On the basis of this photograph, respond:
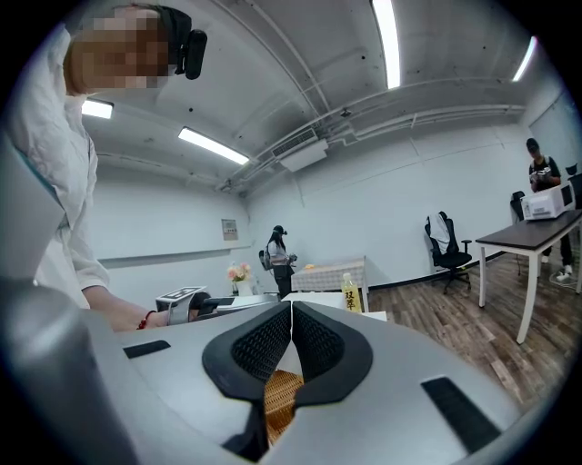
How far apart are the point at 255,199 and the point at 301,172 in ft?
4.67

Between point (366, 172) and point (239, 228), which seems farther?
point (239, 228)

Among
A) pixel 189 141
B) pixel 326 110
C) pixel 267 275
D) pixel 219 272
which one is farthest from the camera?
pixel 267 275

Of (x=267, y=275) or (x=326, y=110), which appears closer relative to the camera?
(x=326, y=110)

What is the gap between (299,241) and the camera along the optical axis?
2.92 m

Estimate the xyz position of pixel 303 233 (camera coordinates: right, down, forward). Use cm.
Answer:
(23.3, 2.1, 286.9)

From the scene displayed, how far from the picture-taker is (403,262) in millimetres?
1926

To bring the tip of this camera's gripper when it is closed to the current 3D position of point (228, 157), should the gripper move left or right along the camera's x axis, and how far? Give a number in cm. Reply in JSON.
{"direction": "left", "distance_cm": 99.8}

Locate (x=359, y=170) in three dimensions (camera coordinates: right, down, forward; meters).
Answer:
(1.246, -1.158, 2.270)

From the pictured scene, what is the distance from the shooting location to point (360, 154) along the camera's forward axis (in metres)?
2.24

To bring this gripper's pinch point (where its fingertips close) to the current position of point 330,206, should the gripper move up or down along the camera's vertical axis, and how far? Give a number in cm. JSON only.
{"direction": "up", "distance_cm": 55.9}

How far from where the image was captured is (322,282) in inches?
65.25

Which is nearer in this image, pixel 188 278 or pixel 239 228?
pixel 188 278

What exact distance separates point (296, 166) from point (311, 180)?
1.357ft

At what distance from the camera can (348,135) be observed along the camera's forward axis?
200.9 cm

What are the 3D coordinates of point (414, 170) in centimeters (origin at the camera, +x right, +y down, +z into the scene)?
(208.6, -107.3, 177.5)

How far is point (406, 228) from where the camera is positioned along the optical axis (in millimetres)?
1908

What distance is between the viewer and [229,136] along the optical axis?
2.07 metres

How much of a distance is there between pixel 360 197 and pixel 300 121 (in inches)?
70.00

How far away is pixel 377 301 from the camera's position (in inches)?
69.68

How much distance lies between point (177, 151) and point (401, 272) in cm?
443.2

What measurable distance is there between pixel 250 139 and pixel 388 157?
2.56m

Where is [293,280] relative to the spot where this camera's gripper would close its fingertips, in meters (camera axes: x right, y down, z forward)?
(0.023, 0.596, 1.722)

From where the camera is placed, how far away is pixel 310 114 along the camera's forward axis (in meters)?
1.90

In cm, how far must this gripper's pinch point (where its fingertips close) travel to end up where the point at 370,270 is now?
260.0

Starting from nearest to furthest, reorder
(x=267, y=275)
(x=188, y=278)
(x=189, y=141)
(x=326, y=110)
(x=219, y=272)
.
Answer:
1. (x=189, y=141)
2. (x=326, y=110)
3. (x=188, y=278)
4. (x=219, y=272)
5. (x=267, y=275)

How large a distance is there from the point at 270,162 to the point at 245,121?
0.93 meters
